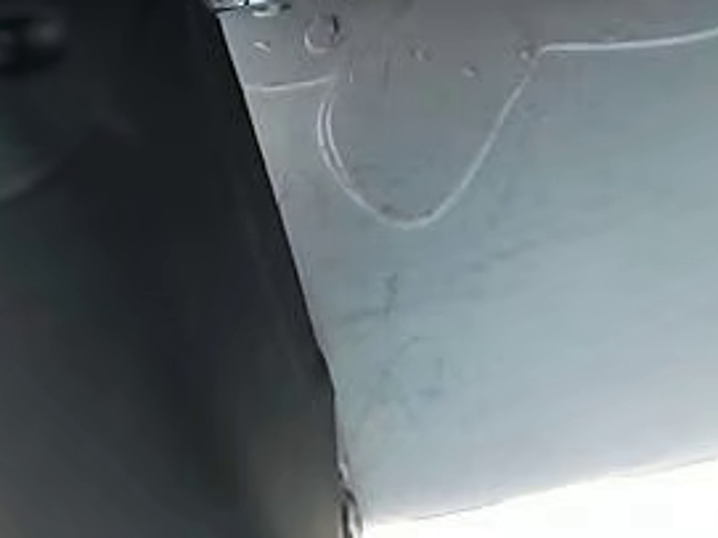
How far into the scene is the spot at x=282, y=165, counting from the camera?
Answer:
8.7 cm
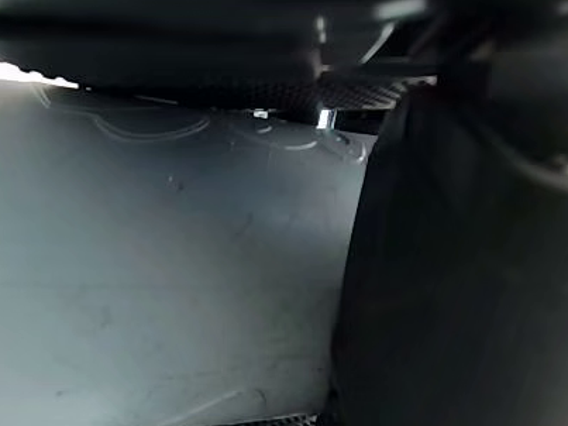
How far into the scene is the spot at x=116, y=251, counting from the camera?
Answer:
5.8 cm
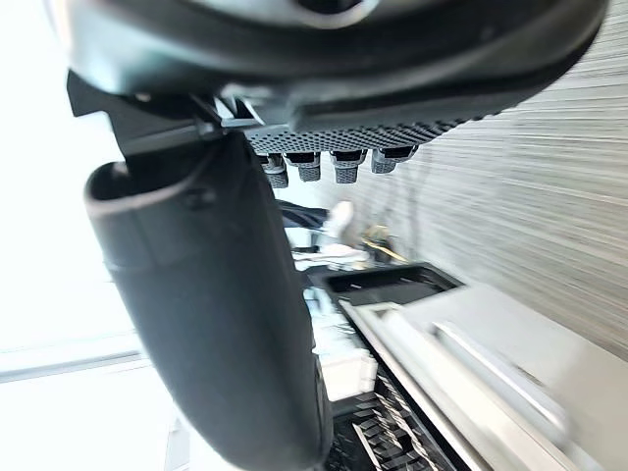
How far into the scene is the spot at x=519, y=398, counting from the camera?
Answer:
26.1 cm
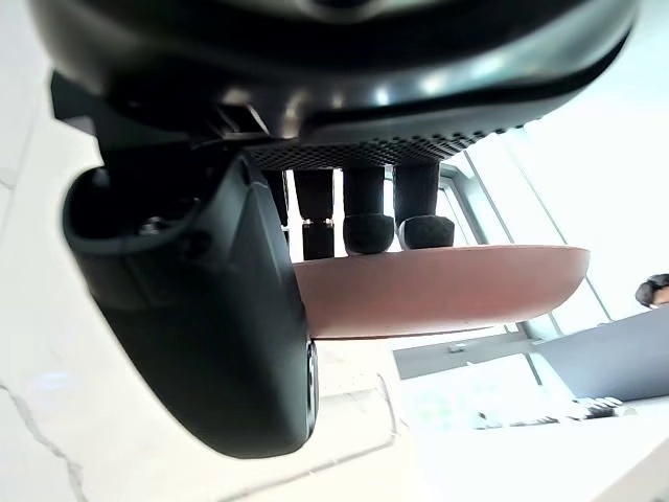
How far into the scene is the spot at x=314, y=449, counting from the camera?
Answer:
67.4 cm
